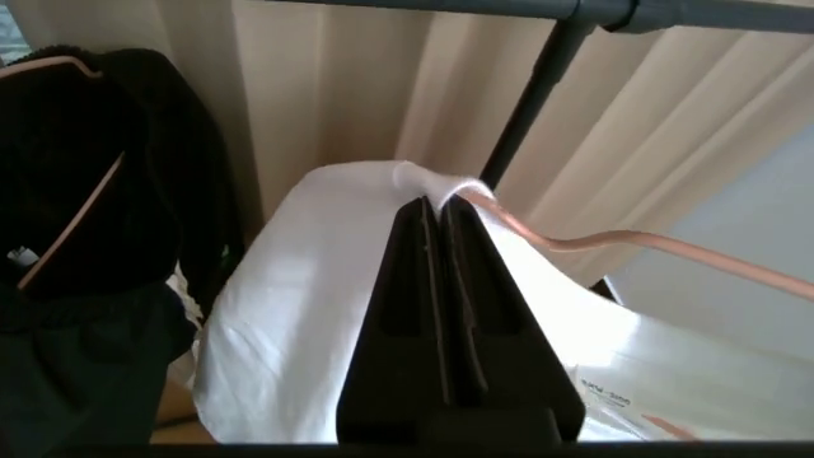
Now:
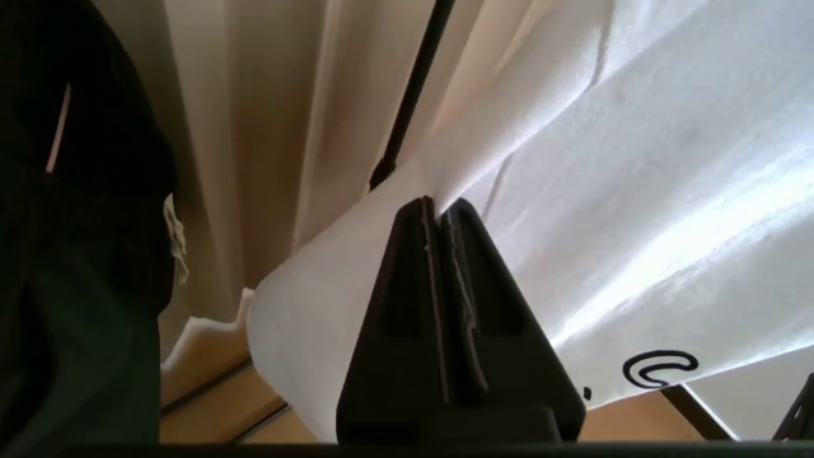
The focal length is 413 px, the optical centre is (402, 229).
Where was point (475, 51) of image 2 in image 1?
[589, 147]
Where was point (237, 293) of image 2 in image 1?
hidden
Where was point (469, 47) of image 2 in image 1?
[583, 143]
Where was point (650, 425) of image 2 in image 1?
out of view
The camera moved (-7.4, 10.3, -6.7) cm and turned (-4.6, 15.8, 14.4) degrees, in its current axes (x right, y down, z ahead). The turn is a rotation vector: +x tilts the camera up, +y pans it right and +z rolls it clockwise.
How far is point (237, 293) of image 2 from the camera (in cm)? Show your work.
Match in image 1: hidden, so can't triangulate
Depth ≈ 109.7 cm
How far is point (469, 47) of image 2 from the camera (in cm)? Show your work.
Match in image 1: (583, 143)
Lens distortion: small
Without the rotation = (583, 143) rotated by (4.6, -15.8, -14.4) degrees = (434, 88)
Disparity in y = 88 - 47 = 41 px
Pixels from centre = 88 - 229 = -141 px
Depth = (focal length * move down - pixels from centre * move ahead) / disparity = (413 * 10.3 - (-141) * (-6.7)) / 41 = (4253.9 - 944.7) / 41 = 3309.2 / 41 = 80.7 cm
